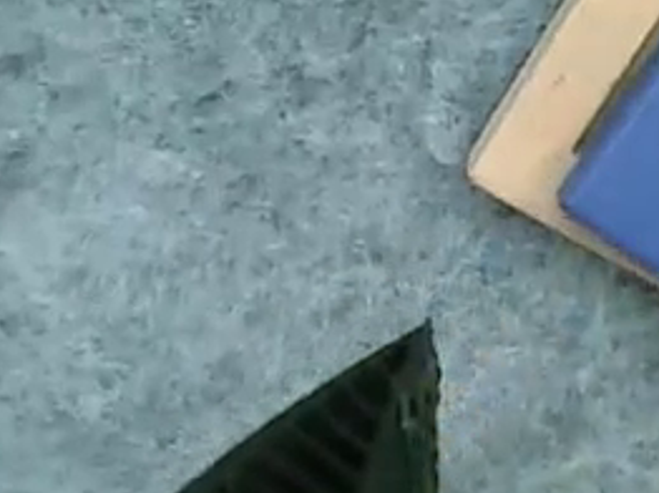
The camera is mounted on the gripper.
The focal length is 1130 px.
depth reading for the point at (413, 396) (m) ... 0.12
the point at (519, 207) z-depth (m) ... 0.14
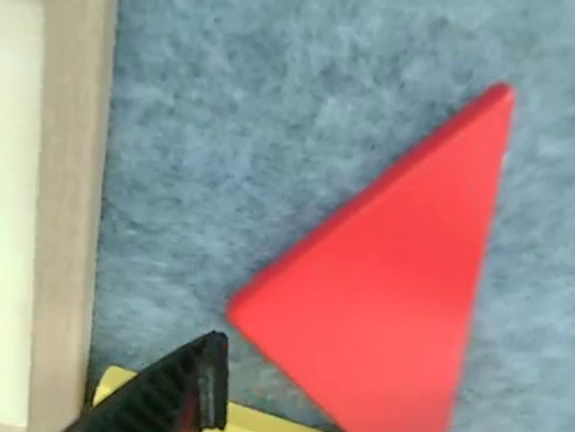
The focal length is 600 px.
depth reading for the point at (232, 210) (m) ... 0.12
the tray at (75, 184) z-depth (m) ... 0.11
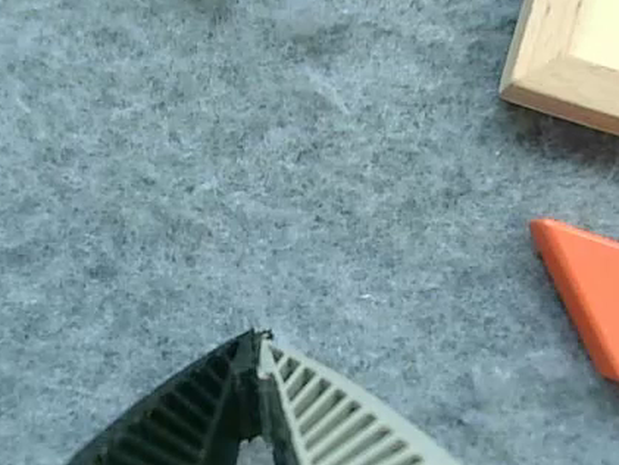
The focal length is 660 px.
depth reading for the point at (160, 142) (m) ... 0.14
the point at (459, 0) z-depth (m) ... 0.14
